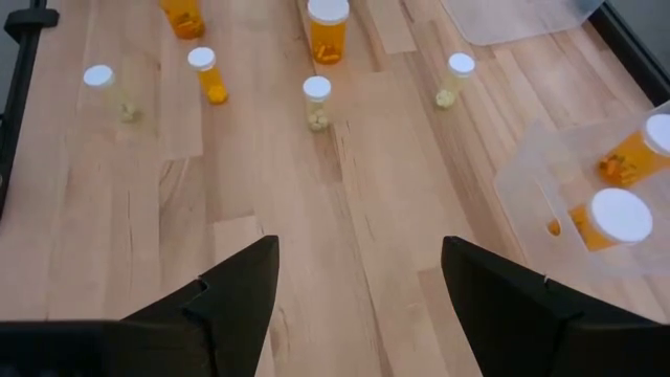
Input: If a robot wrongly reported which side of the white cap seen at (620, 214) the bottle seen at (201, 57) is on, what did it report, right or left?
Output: Right.
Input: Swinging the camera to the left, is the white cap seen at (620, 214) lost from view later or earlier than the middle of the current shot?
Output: Earlier.
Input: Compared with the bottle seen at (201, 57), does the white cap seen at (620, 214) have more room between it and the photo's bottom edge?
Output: No.
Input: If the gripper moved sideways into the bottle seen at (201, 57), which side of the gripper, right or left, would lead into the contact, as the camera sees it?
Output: Left.
